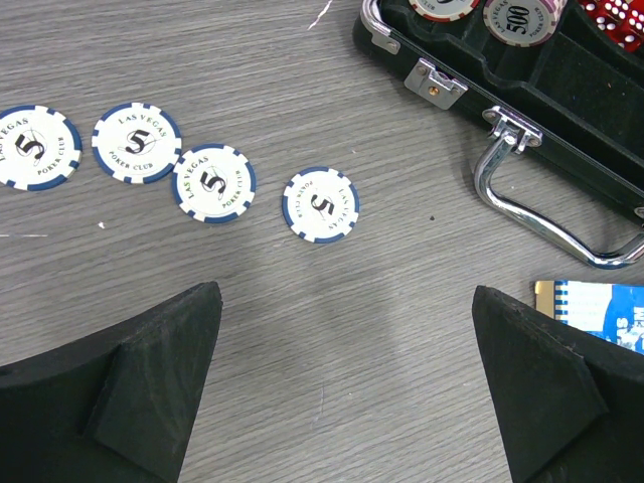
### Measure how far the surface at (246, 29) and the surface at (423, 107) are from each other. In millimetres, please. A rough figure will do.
105 millimetres

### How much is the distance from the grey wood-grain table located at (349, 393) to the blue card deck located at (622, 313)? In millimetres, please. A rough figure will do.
155 millimetres

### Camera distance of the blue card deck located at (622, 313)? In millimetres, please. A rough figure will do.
226 millimetres

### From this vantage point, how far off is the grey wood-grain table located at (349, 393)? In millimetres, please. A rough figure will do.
218 millimetres

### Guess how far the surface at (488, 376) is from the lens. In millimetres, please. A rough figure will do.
132 millimetres

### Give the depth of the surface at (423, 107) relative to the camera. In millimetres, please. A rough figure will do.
245 millimetres

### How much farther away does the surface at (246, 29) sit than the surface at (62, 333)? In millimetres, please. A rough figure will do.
32 millimetres

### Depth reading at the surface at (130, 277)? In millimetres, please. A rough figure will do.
209 millimetres

